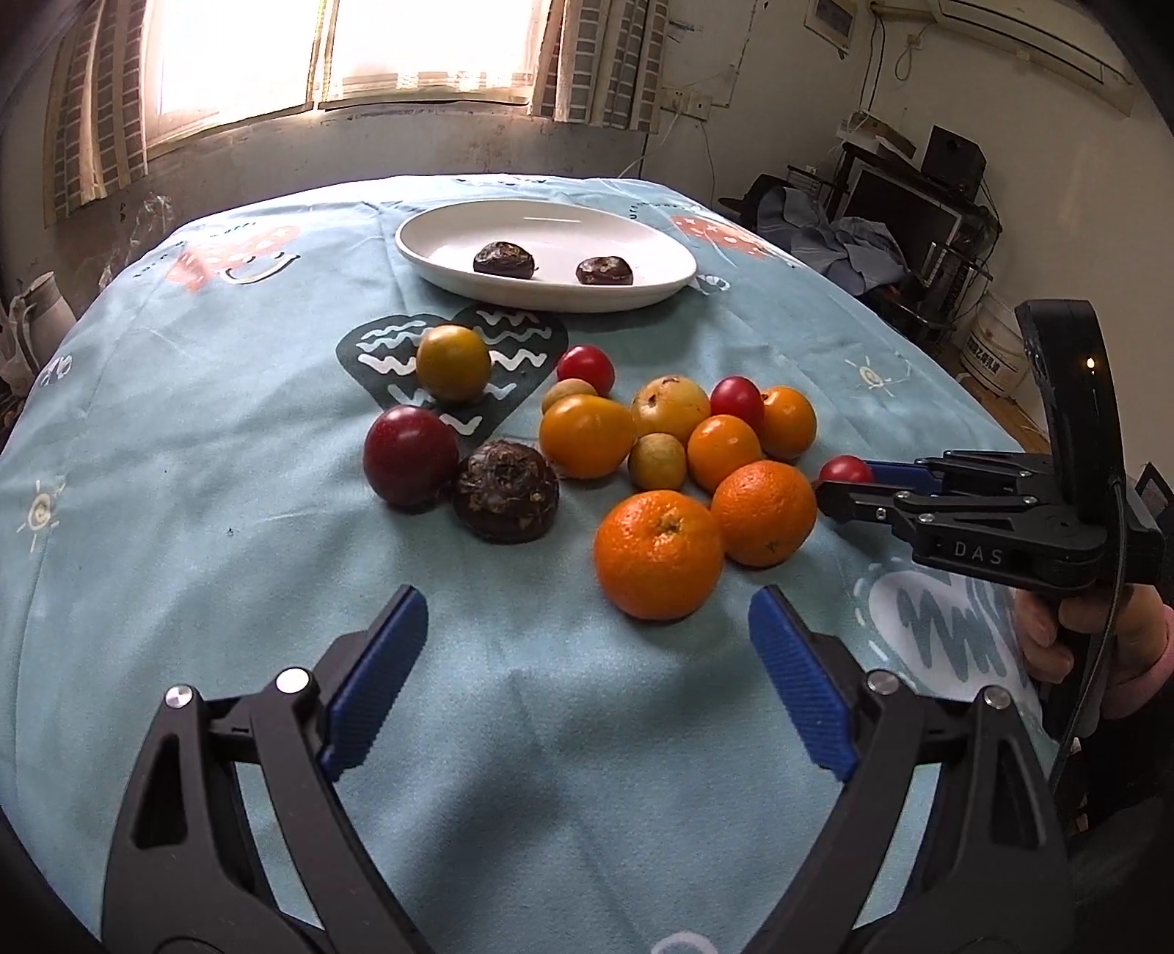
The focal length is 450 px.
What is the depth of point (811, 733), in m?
0.071
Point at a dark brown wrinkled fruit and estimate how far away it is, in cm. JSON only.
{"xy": [507, 488], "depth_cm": 16.5}
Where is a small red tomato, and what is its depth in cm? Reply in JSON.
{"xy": [585, 362], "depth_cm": 23.0}
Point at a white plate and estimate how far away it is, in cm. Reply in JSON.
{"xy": [442, 240], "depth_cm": 35.3}
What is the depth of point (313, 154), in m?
0.739
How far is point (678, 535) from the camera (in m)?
0.141
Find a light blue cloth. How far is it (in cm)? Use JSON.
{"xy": [577, 776], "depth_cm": 11.1}
